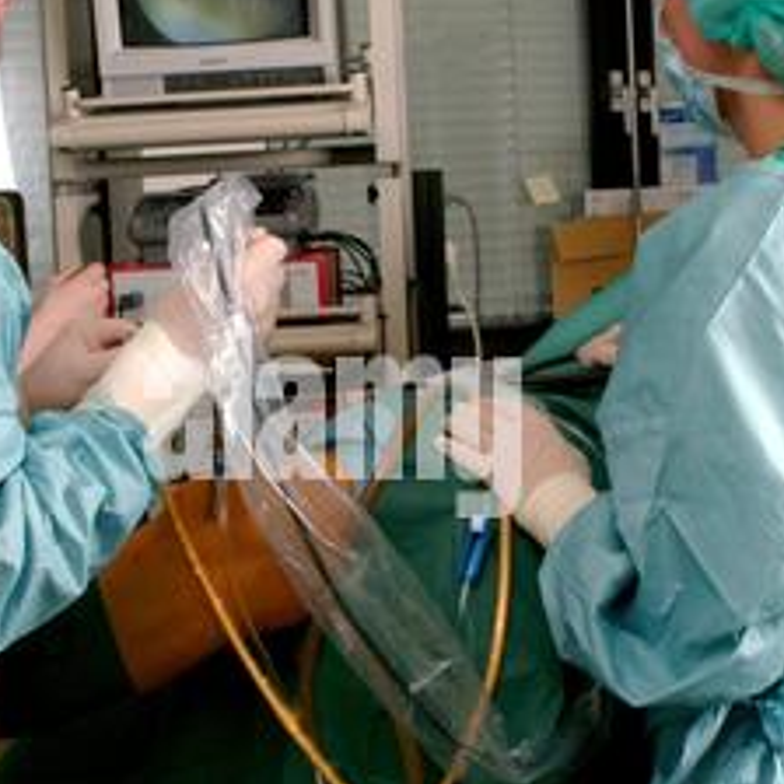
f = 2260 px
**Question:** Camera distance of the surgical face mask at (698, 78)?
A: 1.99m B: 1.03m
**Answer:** A

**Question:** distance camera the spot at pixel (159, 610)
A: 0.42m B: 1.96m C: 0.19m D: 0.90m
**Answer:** B

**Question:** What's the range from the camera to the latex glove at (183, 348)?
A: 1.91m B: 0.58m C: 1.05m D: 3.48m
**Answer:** A

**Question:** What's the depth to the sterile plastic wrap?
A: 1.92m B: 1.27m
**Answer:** A

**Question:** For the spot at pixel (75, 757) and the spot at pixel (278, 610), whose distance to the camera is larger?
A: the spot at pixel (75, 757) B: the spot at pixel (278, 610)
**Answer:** A

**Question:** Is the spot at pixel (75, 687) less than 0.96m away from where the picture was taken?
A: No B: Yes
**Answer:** A

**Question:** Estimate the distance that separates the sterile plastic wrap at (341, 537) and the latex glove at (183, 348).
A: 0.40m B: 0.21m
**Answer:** B

